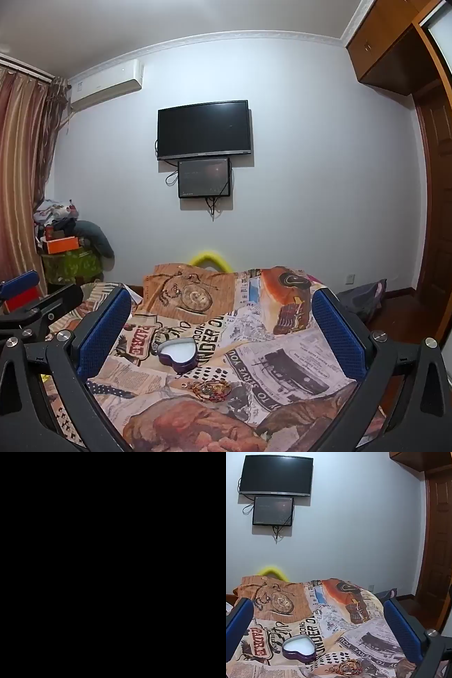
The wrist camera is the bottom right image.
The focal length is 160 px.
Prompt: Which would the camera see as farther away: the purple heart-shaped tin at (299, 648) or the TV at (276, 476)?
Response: The TV

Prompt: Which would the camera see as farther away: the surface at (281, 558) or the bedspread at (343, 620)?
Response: The surface at (281, 558)

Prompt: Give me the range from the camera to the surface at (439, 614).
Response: 172.8 centimetres

